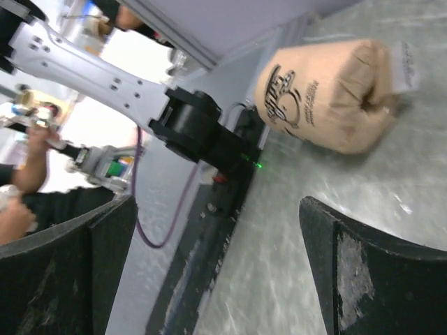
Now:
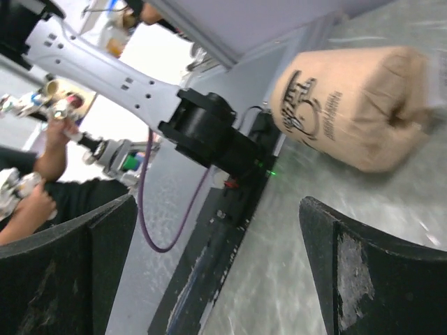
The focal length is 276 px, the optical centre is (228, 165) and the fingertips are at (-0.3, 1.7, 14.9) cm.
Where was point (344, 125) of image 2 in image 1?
[323, 111]
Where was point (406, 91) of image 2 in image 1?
[374, 79]
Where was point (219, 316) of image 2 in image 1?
[217, 303]
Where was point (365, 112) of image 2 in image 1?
[341, 98]
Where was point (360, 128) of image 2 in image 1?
[337, 112]
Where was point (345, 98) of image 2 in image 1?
[322, 86]
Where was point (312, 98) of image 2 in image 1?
[293, 88]
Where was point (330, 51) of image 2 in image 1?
[306, 46]
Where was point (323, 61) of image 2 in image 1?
[301, 55]
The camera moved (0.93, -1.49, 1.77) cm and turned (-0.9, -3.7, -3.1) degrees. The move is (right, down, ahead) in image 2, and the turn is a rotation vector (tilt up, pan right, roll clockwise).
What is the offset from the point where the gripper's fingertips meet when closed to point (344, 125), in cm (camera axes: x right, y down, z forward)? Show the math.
Match in image 1: (323, 111)
Lens distortion: small
Without the rotation = (323, 111) rotated by (0.9, 3.7, 3.1) degrees = (347, 111)
Shift in y = 111 - 125 = -14 px
Pixels from centre = 111 - 165 = -54 px
Depth = (focal length * move down - pixels from centre * move ahead) / shift = (276 * (-1.49) - (-54) * 1.77) / (-14) = (-411.24 - (-95.58)) / (-14) = -315.66 / (-14) = 22.5 cm
Right of the camera = (x - centre x) * depth / focal length = (344 - 228) * 22.5 / 276 = 9.5 cm
Down from the camera = (y - centre y) * depth / focal length = (125 - 165) * 22.5 / 276 = -3.3 cm
From the fingertips = (right, down, depth) - fingertips = (9.5, -3.3, 22.5) - (-0.3, 1.7, 14.9) = (9.8, -5.0, 7.6) cm
Between the fingers? no
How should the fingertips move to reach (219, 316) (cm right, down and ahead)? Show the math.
Match in image 1: (217, 303)
Lens distortion: small
Without the rotation = (217, 303) rotated by (0.9, 3.7, 3.1) degrees = (228, 297)
Shift in y = 297 - 316 = -19 px
Pixels from centre = 297 - 165 = 132 px
Depth = (focal length * move down - pixels from centre * move ahead) / shift = (276 * (-1.49) - 132 * 1.77) / (-19) = (-411.24 - 233.64) / (-19) = -644.88 / (-19) = 33.9 cm
Right of the camera ≈ -1.1 cm
Down from the camera ≈ 18.8 cm
From the fingertips = (right, down, depth) - fingertips = (-1.1, 18.8, 33.9) - (-0.3, 1.7, 14.9) = (-0.8, 17.1, 19.0) cm
Between the fingers? no
